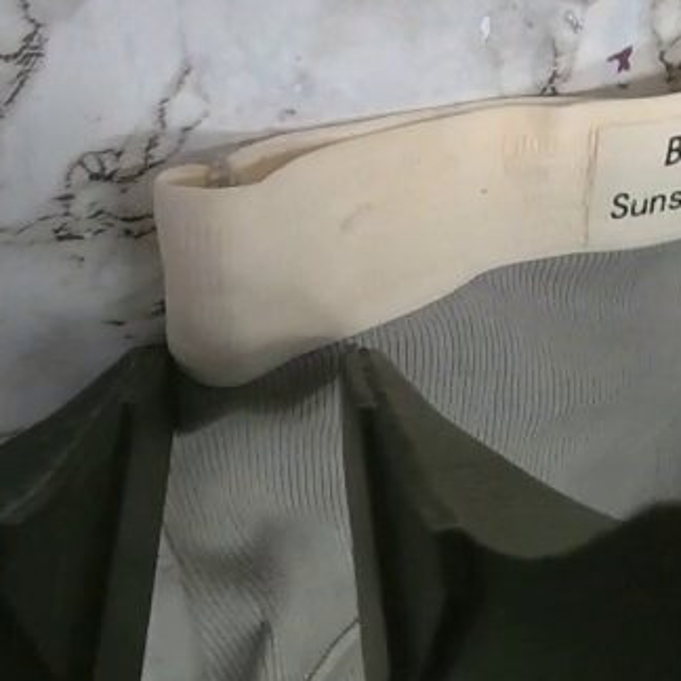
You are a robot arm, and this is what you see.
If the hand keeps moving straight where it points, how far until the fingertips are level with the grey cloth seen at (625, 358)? 3.2cm.
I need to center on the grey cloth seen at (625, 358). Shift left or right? Right.
